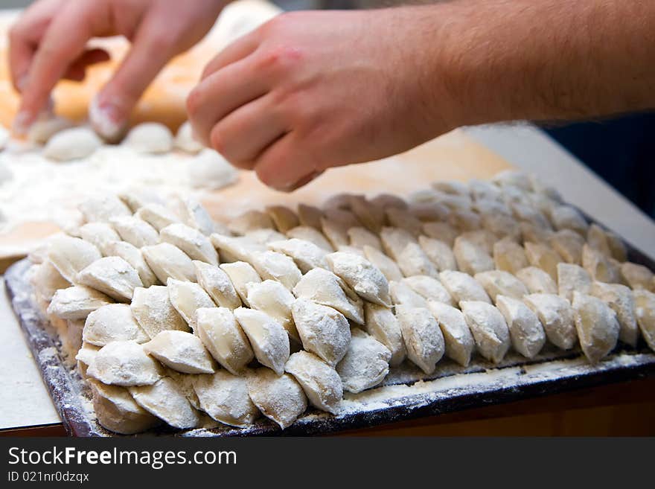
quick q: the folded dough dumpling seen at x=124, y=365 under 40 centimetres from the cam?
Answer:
no
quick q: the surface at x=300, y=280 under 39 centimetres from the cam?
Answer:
no
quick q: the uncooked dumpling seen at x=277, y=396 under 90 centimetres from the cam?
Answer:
yes
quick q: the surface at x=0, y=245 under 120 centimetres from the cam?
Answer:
yes
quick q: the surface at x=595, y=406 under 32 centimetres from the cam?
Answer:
no
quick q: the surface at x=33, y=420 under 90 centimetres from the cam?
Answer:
yes
